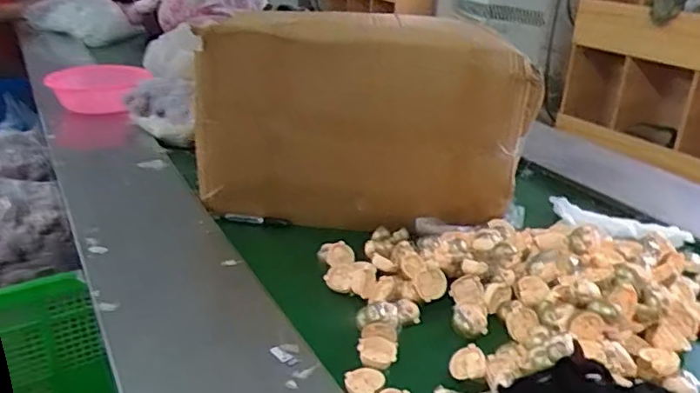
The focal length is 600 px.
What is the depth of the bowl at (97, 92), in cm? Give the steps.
Edges: (44, 77), (152, 77)
True size: about 29.3 cm
Apparent size = 152 - 44 = 108 px
Depth = focal length * true size / apparent size = 600 * 29.3 / 108 = 162.8 cm
